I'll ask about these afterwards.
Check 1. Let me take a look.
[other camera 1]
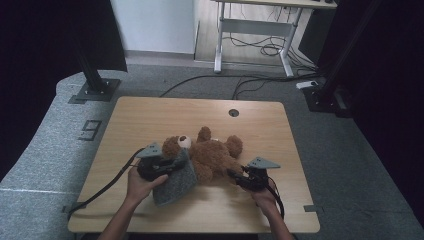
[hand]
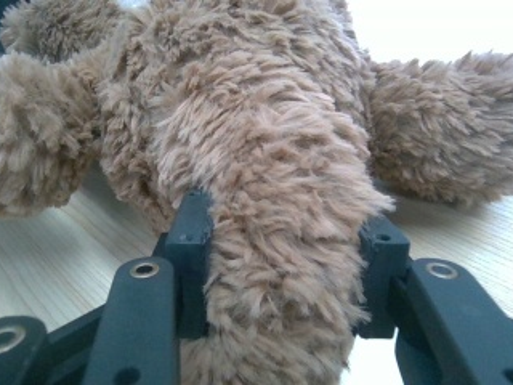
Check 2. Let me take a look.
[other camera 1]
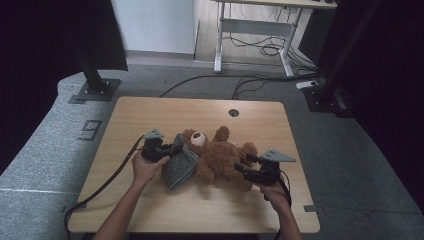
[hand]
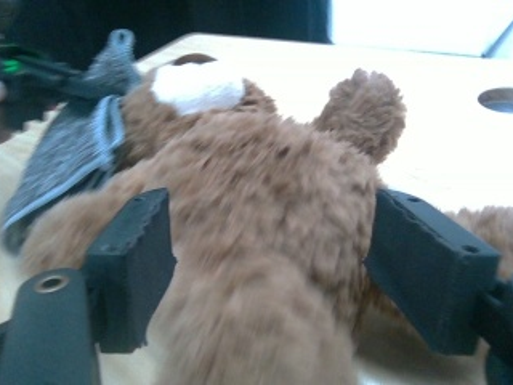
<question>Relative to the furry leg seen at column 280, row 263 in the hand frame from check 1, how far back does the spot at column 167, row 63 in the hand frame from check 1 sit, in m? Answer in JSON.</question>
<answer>{"value_m": 0.027}</answer>
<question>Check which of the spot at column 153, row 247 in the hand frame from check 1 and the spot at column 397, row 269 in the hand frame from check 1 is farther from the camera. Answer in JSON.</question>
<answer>{"value": "spot at column 153, row 247 in the hand frame from check 1"}</answer>
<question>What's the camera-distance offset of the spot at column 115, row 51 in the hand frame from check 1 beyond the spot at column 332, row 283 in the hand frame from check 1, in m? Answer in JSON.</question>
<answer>{"value_m": 0.032}</answer>
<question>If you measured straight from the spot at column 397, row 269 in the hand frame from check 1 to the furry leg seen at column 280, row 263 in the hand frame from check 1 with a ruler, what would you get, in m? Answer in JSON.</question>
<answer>{"value_m": 0.025}</answer>
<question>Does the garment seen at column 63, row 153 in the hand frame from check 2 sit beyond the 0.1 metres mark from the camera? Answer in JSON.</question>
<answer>{"value": true}</answer>
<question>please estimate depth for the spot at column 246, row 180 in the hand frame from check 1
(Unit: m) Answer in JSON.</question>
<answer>{"value_m": 0.080}</answer>
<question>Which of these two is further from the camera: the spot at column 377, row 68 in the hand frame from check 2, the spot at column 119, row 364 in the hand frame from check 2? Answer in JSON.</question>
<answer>{"value": "spot at column 377, row 68 in the hand frame from check 2"}</answer>
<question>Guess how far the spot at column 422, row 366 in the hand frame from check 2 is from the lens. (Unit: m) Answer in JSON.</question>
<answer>{"value_m": 0.184}</answer>
